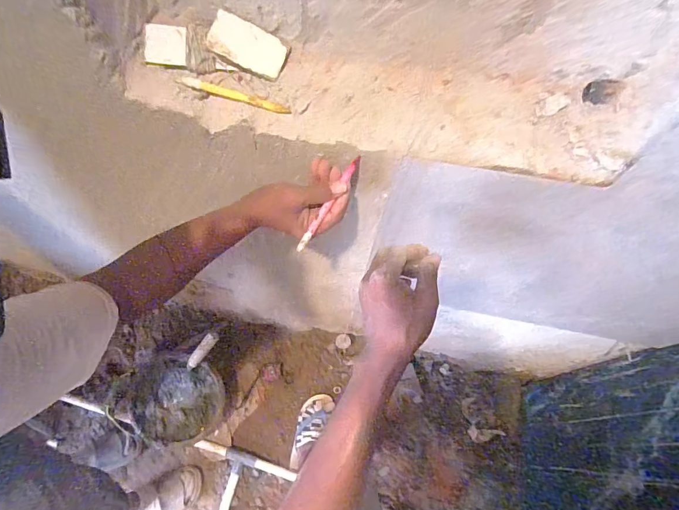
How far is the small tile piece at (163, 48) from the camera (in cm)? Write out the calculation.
Endpoints: (165, 24), (165, 66)
True size ≈ 5.0 cm
Size in the image = 66 - 24 = 42 px
Focal length ≈ 390 px
Distance = focal length * true size / size in the image = 390 * 5.0 / 42 = 46.4 cm
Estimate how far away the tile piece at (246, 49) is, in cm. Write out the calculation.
Endpoints: (210, 27), (284, 65)
True size ≈ 10.1 cm
Size in the image = sqrt((284 - 210)^2 + (65 - 27)^2) = 83 px
Distance = focal length * true size / size in the image = 390 * 10.1 / 83 = 47.5 cm
